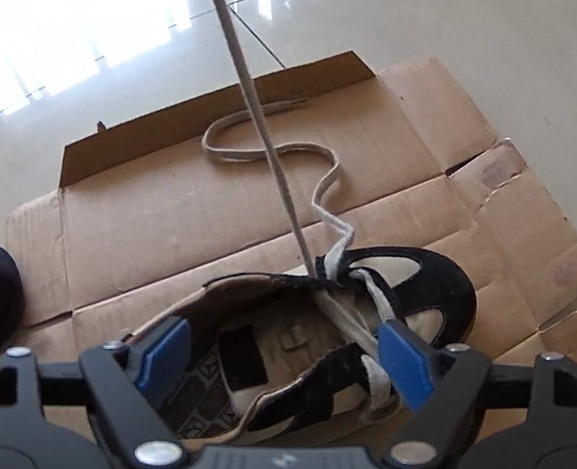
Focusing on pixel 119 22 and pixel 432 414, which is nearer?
pixel 432 414

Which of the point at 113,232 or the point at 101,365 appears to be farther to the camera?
the point at 113,232

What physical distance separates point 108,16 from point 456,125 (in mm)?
465

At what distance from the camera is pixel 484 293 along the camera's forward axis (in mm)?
303

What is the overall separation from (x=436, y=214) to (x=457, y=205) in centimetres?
2.1

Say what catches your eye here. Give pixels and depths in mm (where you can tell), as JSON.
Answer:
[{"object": "flattened cardboard", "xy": [171, 228], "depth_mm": 342}, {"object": "lace", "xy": [264, 141]}]

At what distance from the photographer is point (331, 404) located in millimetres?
213

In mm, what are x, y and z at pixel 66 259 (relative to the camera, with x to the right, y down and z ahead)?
(-187, 22, 332)

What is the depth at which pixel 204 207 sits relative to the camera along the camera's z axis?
1.144 feet

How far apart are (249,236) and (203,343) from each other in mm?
102

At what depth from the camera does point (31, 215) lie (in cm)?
35.4

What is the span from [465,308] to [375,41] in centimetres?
32.3

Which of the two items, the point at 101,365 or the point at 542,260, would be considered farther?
the point at 542,260

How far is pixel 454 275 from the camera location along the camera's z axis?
0.266 metres

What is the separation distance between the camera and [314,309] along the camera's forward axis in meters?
0.245

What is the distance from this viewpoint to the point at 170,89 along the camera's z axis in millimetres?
421

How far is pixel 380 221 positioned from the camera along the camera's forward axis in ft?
1.102

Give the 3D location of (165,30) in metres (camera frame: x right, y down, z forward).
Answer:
(-0.151, -0.248, 0.473)
